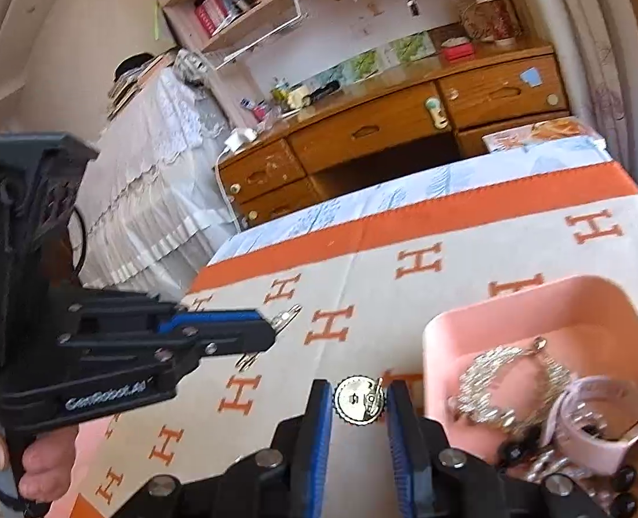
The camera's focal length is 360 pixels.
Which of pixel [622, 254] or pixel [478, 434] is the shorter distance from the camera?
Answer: pixel [478, 434]
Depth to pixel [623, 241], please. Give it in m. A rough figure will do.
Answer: about 0.21m
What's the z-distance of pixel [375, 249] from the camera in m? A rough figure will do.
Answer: about 0.39m
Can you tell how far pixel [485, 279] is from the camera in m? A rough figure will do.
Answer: about 0.27m
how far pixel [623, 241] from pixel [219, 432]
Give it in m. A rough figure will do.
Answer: about 0.40m
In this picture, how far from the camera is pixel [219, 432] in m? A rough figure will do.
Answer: about 0.29m
